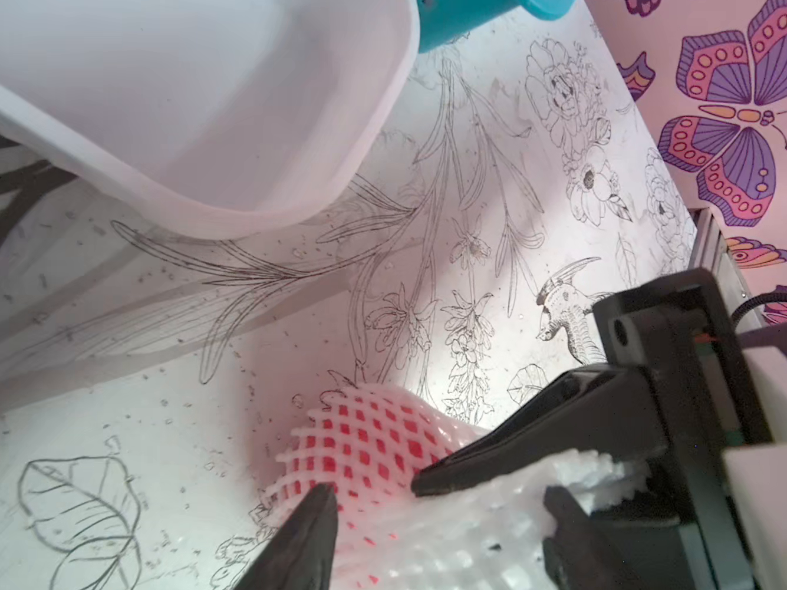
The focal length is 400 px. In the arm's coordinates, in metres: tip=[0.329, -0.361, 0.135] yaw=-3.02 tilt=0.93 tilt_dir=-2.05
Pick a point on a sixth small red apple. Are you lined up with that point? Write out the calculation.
Sixth small red apple: at (361, 450)
Where the gripper would land if lowered vertically: (319, 461)
Gap right in the picture ≈ 0.012 m
Gap up in the picture ≈ 0.005 m
Picture right, in the arm's axes = (cos(yaw), sin(yaw)) = (cos(-3.02), sin(-3.02)) = (-0.993, -0.121)
Picture up, in the arm's axes = (-sin(yaw), cos(yaw)) = (0.121, -0.993)
Move = gap right · picture right + gap up · picture up = 0.012 · (-0.993, -0.121) + 0.005 · (0.121, -0.993) = (-0.011, -0.006) m
Target = tip + move = (0.329, -0.361) + (-0.011, -0.006) = (0.318, -0.367) m
Distance to move = √((-0.011)² + (-0.006)²) = 0.013 m
Lined up (within 0.02 m)? 0.013 < 0.02, so yes
